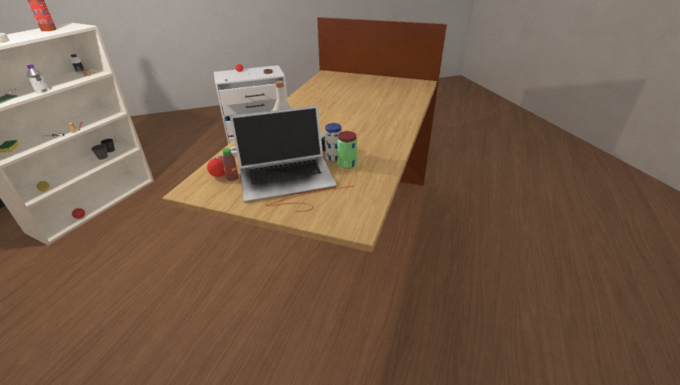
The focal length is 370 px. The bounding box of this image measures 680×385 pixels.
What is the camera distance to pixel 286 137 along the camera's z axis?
4.721 feet

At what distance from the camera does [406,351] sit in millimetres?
1648

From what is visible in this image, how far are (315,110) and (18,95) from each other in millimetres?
1777

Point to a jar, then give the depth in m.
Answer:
(332, 140), 1.427 m

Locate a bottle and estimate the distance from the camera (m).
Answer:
(229,165), 1.341 m

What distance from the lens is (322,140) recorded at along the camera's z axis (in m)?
1.535

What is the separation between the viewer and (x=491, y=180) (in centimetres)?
276.3

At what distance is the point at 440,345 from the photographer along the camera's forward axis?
5.485 ft

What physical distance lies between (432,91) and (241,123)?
122.6 centimetres

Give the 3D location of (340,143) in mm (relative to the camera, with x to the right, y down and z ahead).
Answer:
(2, -187, 1384)

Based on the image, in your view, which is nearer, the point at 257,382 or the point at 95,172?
the point at 257,382

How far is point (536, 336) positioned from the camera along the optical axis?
1702mm

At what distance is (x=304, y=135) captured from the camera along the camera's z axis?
1455mm

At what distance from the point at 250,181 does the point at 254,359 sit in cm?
83.1

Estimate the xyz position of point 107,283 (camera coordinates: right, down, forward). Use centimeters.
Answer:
(-127.0, 49.6, 199.4)

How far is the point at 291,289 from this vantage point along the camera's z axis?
6.386ft

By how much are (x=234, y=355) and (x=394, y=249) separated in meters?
1.044

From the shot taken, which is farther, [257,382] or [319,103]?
[319,103]

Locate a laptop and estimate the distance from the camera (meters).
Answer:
[280, 153], 1.452 meters

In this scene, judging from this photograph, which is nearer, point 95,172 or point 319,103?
point 319,103
